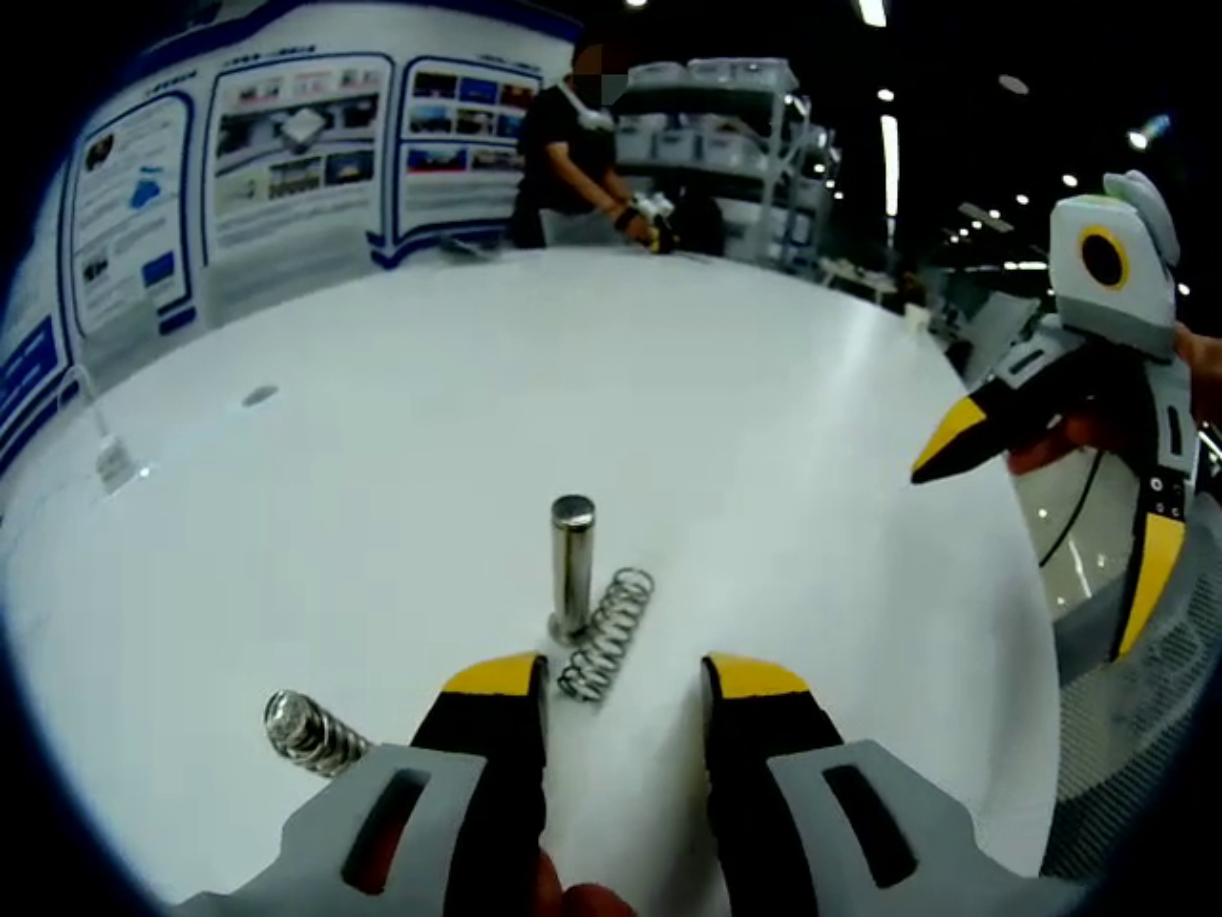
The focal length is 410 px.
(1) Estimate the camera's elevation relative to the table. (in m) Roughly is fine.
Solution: 0.13 m
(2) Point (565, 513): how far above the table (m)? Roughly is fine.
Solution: 0.06 m
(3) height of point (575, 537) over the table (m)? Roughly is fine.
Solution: 0.05 m
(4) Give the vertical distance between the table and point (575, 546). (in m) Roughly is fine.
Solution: 0.05 m
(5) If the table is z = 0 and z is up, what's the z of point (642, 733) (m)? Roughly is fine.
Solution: 0.00 m
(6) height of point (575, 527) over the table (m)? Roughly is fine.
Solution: 0.06 m
